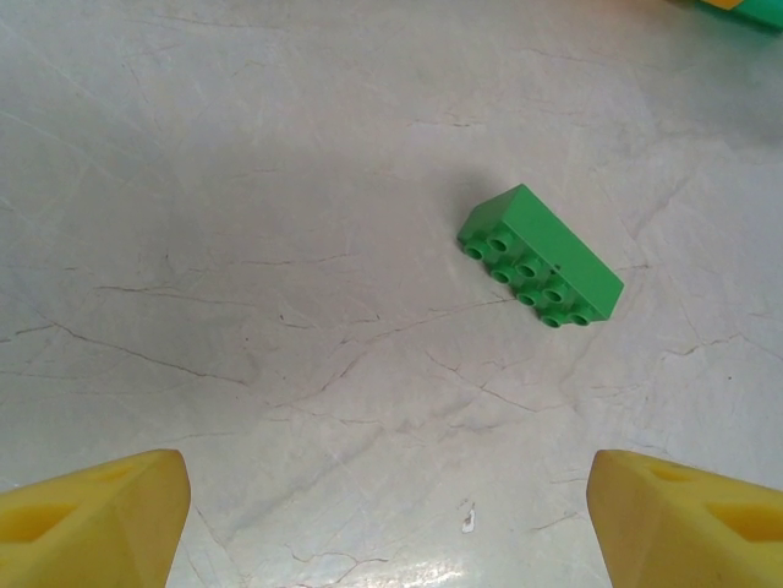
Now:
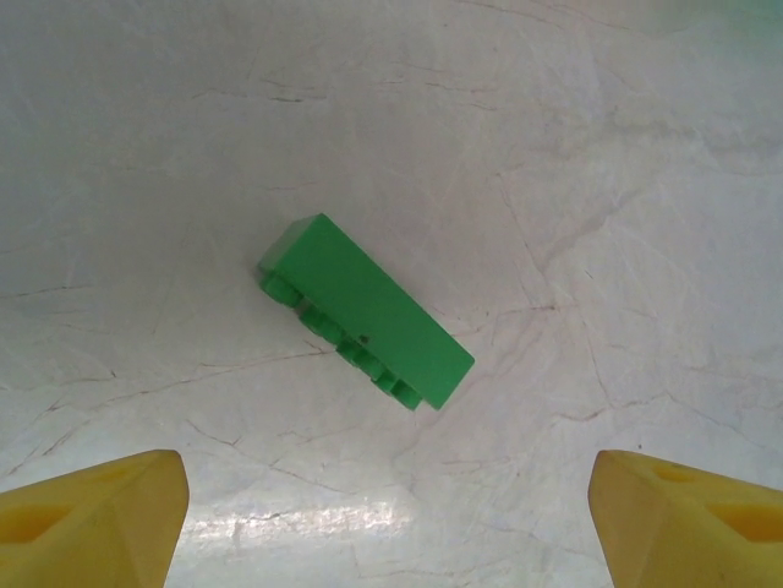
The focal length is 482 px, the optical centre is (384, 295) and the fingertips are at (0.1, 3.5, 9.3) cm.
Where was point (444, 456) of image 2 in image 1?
[593, 382]
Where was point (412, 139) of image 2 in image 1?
[537, 147]
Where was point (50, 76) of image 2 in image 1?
[328, 118]
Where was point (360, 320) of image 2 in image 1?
[553, 254]
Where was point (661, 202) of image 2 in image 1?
[704, 186]
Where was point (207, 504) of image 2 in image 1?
[443, 417]
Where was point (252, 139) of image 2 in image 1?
[443, 151]
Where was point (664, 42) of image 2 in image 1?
[683, 74]
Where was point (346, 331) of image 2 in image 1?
[546, 261]
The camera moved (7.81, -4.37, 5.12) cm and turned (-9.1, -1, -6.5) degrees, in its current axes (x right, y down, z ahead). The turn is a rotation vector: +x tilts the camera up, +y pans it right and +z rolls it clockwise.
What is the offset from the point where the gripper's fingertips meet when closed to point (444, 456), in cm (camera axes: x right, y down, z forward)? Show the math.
Match in image 1: (593, 382)
Lens distortion: small
Without the rotation = (593, 382) rotated by (9.1, 1, 6.5) degrees = (592, 328)
Disparity in x = 592 - 444 = 148 px
Pixels from centre = 592 - 384 = 208 px
Depth = (focal length * move right - pixels from centre * move ahead) / disparity = (482 * 7.81 - 208 * 5.12) / 148 = (3764.42 - 1064.96) / 148 = 2699.46 / 148 = 18.2 cm
Right of the camera = (x - centre x) * depth / focal length = (444 - 384) * 18.2 / 482 = 2.3 cm
Down from the camera = (y - centre y) * depth / focal length = (456 - 295) * 18.2 / 482 = 6.1 cm
From the fingertips = (right, down, depth) - fingertips = (2.3, 6.1, 18.2) - (0.1, 3.5, 9.3) = (2.2, 2.6, 8.9) cm
Between the fingers? no
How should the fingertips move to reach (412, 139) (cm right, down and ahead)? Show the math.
Match in image 1: (537, 147)
Lens distortion: small
Without the rotation = (537, 147) rotated by (9.1, 1, 6.5) degrees = (578, 78)
Disparity in x = 578 - 412 = 166 px
Pixels from centre = 578 - 384 = 194 px
Depth = (focal length * move right - pixels from centre * move ahead) / disparity = (482 * 7.81 - 194 * 5.12) / 166 = (3764.42 - 993.28) / 166 = 2771.14 / 166 = 16.7 cm
Right of the camera = (x - centre x) * depth / focal length = (412 - 384) * 16.7 / 482 = 1.0 cm
Down from the camera = (y - centre y) * depth / focal length = (139 - 295) * 16.7 / 482 = -5.4 cm
From the fingertips = (right, down, depth) - fingertips = (1.0, -5.4, 16.7) - (0.1, 3.5, 9.3) = (0.9, -8.9, 7.4) cm
Between the fingers? no
